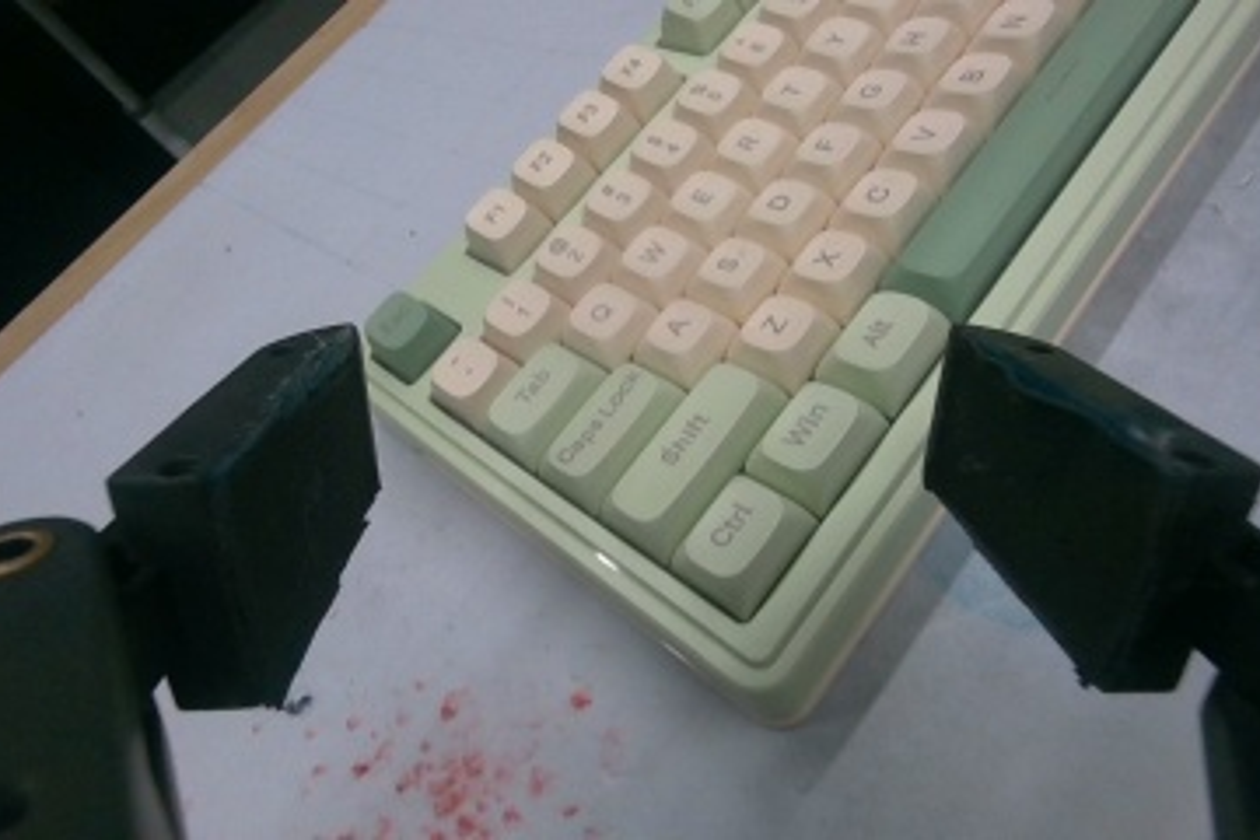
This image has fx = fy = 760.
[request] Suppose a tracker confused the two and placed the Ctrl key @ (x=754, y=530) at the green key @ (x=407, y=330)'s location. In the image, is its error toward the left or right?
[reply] left
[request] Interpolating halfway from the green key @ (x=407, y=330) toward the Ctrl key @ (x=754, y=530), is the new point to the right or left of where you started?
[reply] right
